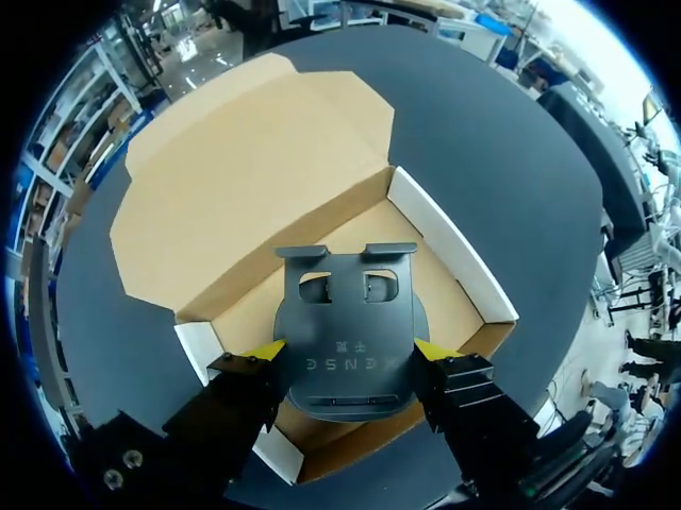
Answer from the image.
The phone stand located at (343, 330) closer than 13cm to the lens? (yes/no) yes
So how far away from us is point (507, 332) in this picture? 12.6cm
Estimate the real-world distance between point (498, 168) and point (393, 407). 26.6cm
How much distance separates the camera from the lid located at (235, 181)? 13.7cm
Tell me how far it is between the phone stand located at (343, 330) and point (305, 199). 8.9cm
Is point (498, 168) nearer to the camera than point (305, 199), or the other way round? point (305, 199)
